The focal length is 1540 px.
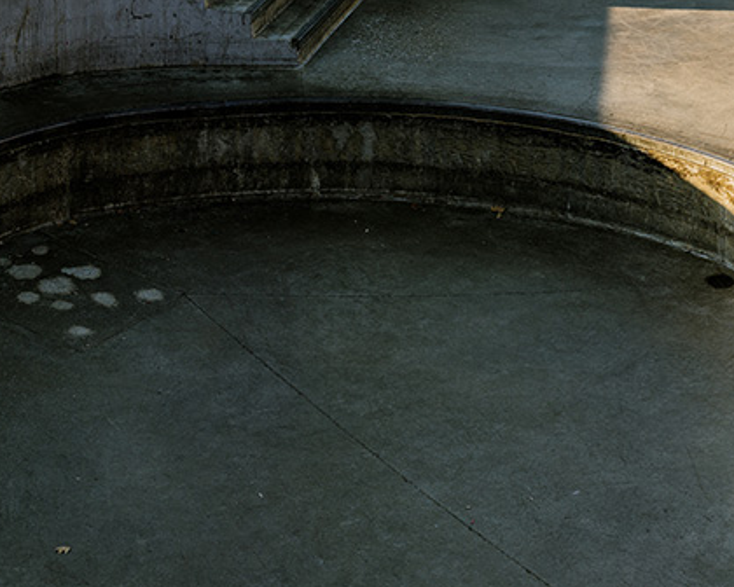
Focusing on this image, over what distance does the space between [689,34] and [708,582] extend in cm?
482

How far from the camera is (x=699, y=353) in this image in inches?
281

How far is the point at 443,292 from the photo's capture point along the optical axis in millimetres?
7703

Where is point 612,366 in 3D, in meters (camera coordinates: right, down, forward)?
(1.12, 0.33, 7.04)

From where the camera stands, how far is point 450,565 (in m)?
5.75

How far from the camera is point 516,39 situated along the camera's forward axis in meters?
9.48

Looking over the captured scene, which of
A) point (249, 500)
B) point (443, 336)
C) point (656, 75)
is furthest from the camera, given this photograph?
point (656, 75)

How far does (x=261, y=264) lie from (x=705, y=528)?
2.95 metres

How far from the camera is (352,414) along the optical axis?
6679 mm

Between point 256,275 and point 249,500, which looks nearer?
point 249,500

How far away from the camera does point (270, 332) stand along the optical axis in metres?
7.32

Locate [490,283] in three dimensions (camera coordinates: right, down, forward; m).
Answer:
(0.62, -0.05, 7.80)

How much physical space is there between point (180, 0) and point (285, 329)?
8.69 feet

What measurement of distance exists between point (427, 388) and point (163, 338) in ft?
4.24

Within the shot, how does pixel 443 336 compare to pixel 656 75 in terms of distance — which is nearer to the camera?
pixel 443 336

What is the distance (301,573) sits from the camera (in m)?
5.71

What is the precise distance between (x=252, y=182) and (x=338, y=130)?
57 cm

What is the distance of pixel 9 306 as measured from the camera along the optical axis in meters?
7.49

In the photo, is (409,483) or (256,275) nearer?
(409,483)

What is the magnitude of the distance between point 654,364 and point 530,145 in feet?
5.95

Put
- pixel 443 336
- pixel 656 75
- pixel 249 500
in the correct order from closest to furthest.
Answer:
pixel 249 500, pixel 443 336, pixel 656 75

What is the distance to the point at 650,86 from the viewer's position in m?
8.69

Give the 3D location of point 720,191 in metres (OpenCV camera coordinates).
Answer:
(1.81, -0.52, 7.79)
